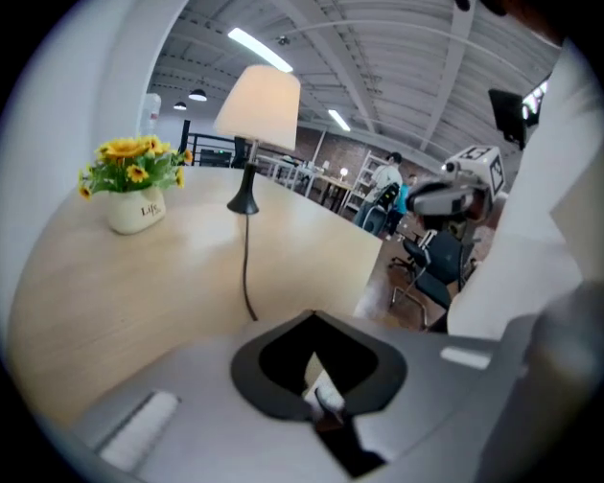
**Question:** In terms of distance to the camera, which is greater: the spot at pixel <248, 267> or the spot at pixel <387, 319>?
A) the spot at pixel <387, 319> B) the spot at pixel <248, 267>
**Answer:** A)

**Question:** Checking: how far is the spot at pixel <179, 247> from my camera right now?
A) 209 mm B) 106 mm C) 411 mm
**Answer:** A)

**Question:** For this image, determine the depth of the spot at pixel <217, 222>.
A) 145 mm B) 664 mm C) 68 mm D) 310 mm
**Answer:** D)

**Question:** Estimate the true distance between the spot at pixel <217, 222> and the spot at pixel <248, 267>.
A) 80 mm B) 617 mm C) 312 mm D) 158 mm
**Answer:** D)

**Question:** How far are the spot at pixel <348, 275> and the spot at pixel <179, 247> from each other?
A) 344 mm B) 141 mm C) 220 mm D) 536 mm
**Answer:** A)

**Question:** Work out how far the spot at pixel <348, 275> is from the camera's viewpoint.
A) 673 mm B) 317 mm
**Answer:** B)

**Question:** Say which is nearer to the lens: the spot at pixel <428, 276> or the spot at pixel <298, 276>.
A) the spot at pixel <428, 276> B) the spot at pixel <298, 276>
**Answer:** B)

